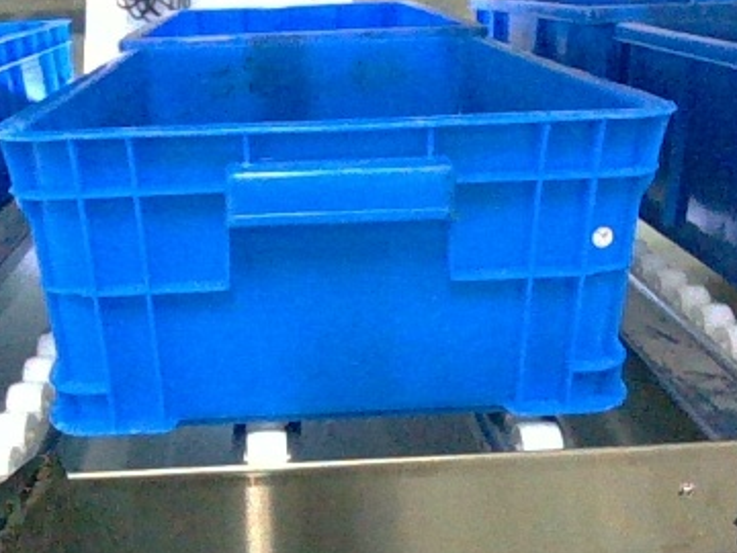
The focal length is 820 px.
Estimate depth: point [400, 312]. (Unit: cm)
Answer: 41.3 cm.
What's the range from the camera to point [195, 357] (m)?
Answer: 0.413 m.
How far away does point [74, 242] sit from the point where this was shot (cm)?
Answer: 37.6 cm.
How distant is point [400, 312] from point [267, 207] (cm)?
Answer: 9.3 cm.
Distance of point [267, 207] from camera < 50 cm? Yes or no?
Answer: Yes.
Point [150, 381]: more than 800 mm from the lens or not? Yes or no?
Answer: No.
